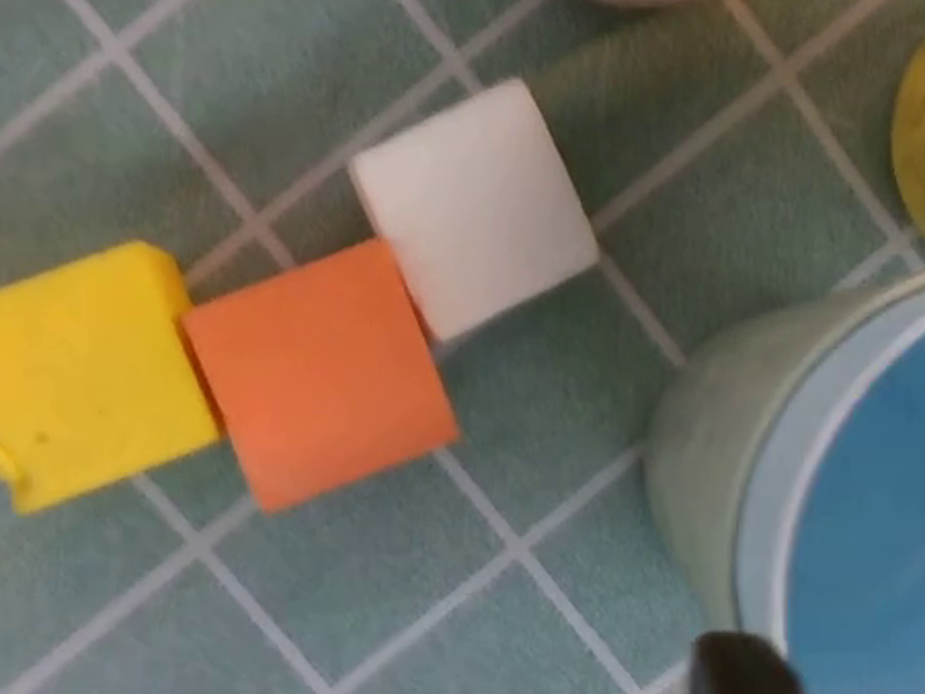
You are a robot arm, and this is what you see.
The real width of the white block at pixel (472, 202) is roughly 0.034m.
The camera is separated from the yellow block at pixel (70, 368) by 0.204m.
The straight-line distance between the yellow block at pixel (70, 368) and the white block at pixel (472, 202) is 0.073m.
